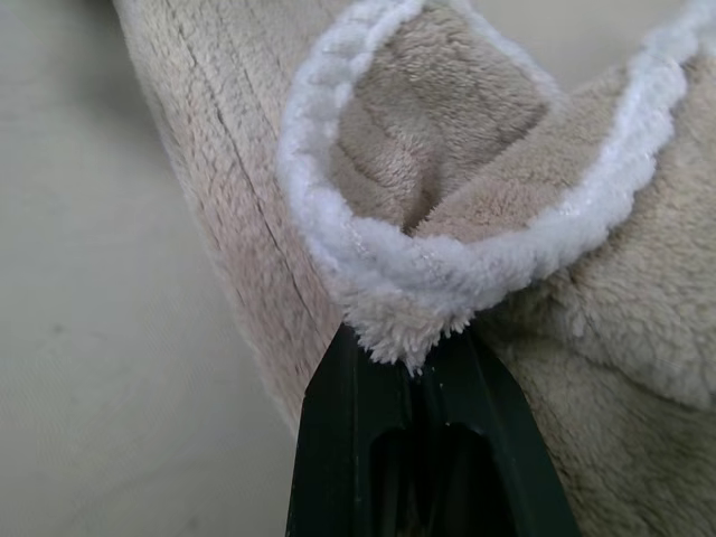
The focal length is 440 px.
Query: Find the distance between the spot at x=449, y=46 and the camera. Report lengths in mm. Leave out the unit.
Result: 90
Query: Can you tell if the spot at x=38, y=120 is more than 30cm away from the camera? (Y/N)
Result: N
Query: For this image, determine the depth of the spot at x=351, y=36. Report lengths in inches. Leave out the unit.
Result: 3.3
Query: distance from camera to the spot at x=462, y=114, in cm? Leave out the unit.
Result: 9.5
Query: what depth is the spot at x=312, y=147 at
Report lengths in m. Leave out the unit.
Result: 0.072
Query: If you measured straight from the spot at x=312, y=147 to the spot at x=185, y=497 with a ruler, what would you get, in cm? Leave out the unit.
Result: 7.9
